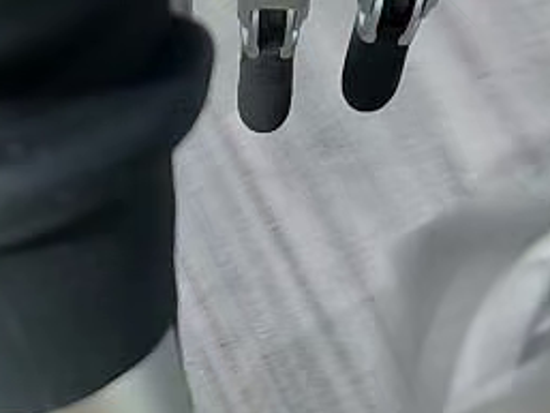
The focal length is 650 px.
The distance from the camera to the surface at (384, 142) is 553 mm.
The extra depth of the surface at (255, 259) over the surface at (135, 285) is 527 mm.
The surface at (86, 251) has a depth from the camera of 59 mm.
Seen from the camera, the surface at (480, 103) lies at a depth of 527 mm.
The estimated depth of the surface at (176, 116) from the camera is 63 mm.
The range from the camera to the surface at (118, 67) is 56 mm.
